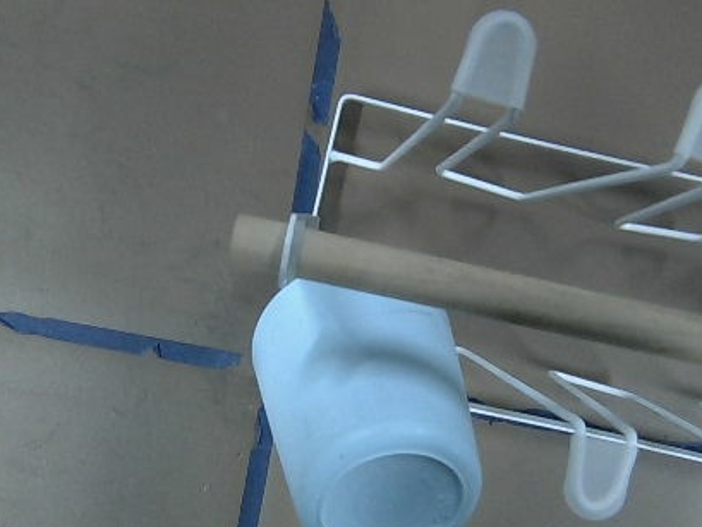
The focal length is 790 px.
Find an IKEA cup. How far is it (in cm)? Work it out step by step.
Position in the image: (359, 373)
Edges: (273, 437), (465, 389)
Size in pixels = √((465 - 273)² + (437 - 389)²) = 198 px
Real size ≈ 6.3 cm
Depth = focal length · real size / size in pixels = 790 · 6.3 / 198 = 25.1 cm
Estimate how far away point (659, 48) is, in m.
0.367
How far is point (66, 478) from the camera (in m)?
0.397
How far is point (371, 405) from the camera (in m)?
0.232
